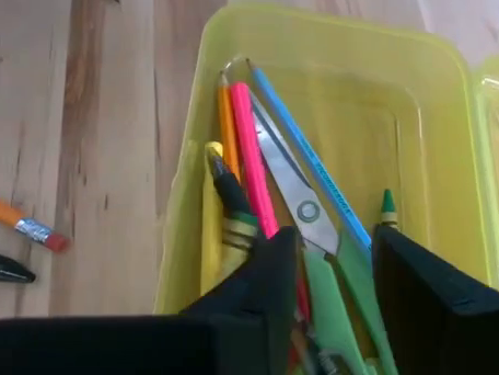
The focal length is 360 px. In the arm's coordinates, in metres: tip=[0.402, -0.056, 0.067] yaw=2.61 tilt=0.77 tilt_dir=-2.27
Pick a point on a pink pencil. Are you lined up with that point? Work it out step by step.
Pink pencil: at (256, 178)
Going straight down, the gripper lands at: (301, 269)
Error right in the image ≈ -0.023 m
Error up in the image ≈ 0.042 m
Image right, in the arm's axes = (cos(yaw), sin(yaw)) = (cos(2.61), sin(2.61)) = (-0.862, 0.507)
Image up, in the arm's axes = (-sin(yaw), cos(yaw)) = (-0.507, -0.862)
Move = error right * image right + error up * image up = -0.023 * (-0.862, 0.507) + 0.042 * (-0.507, -0.862) = (-0.001, -0.048) m
Target = tip + move = (0.402, -0.056) + (-0.001, -0.048) = (0.401, -0.104) m
Distance to move = sqrt((-0.001)^2 + (-0.048)^2) = 0.048 m
Lined up (within 0.02 m)? 0.048 >= 0.02, so no
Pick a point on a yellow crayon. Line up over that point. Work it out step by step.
Yellow crayon: at (216, 217)
Going straight down, the gripper lands at: (301, 269)
Error right in the image ≈ -0.040 m
Error up in the image ≈ 0.023 m
Image right, in the arm's axes = (cos(yaw), sin(yaw)) = (cos(2.61), sin(2.61)) = (-0.862, 0.507)
Image up, in the arm's axes = (-sin(yaw), cos(yaw)) = (-0.507, -0.862)
Move = error right * image right + error up * image up = -0.040 * (-0.862, 0.507) + 0.023 * (-0.507, -0.862) = (0.023, -0.040) m
Target = tip + move = (0.402, -0.056) + (0.023, -0.040) = (0.425, -0.096) m
Distance to move = sqrt(0.023^2 + (-0.040)^2) = 0.046 m
Lined up already (within 0.02 m)? 0.046 >= 0.02, so no
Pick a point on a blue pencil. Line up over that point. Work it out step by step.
Blue pencil: at (309, 160)
Going straight down, the gripper lands at: (301, 269)
Error right in the image ≈ 0.004 m
Error up in the image ≈ 0.056 m
Image right, in the arm's axes = (cos(yaw), sin(yaw)) = (cos(2.61), sin(2.61)) = (-0.862, 0.507)
Image up, in the arm's axes = (-sin(yaw), cos(yaw)) = (-0.507, -0.862)
Move = error right * image right + error up * image up = 0.004 * (-0.862, 0.507) + 0.056 * (-0.507, -0.862) = (-0.032, -0.046) m
Target = tip + move = (0.402, -0.056) + (-0.032, -0.046) = (0.370, -0.102) m
Distance to move = sqrt((-0.032)^2 + (-0.046)^2) = 0.056 m
Lined up already (within 0.02 m)? 0.056 >= 0.02, so no
